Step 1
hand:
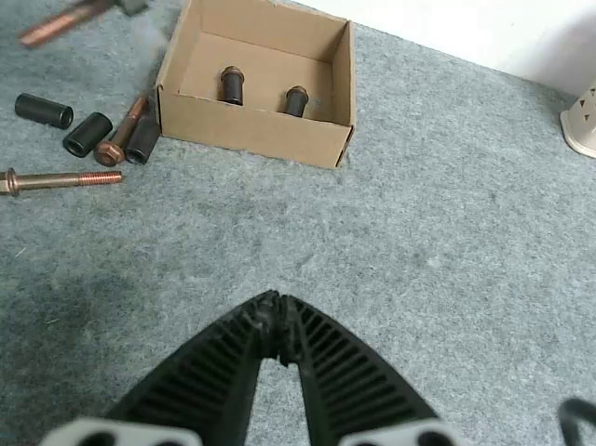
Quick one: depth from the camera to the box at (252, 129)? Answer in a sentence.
Its depth is about 13.0 inches.

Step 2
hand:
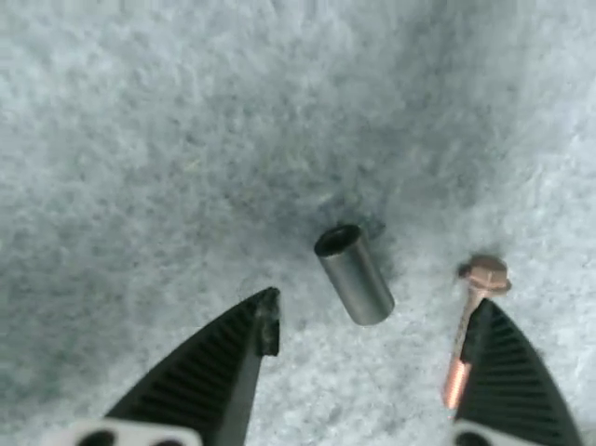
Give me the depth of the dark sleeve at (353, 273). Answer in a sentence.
The camera is 5.7 inches from the dark sleeve at (353, 273).

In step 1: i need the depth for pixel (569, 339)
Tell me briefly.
13.0 inches, roughly.

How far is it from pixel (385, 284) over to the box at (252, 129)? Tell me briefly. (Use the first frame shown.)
Roughly 6.2 inches.

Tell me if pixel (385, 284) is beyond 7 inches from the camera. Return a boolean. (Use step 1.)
true

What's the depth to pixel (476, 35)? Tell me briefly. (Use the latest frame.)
Close to 5.9 inches.

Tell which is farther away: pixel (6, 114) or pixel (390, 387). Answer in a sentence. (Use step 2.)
The farther one is pixel (390, 387).

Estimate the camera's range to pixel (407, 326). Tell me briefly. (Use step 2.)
Close to 7.0 inches.

